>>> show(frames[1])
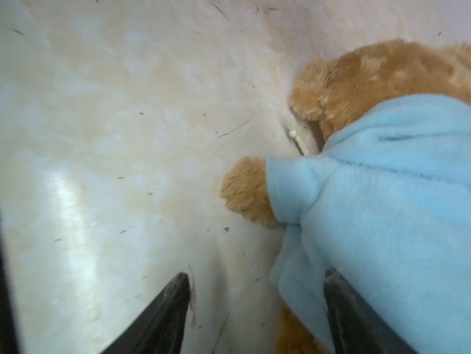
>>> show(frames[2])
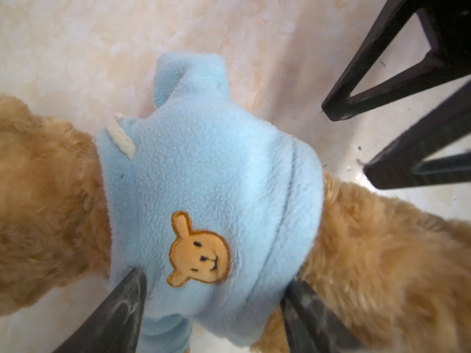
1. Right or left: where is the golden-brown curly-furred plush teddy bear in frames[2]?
left
